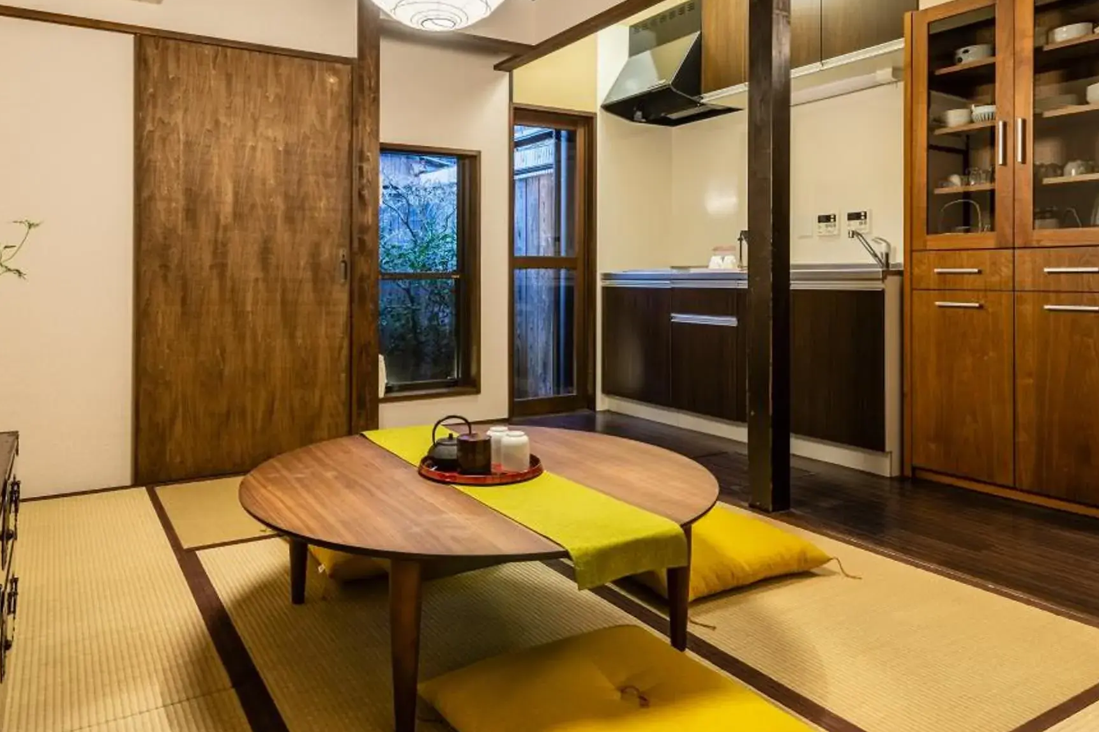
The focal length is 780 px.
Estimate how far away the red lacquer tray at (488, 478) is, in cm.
204.7
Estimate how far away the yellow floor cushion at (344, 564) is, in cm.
241.4
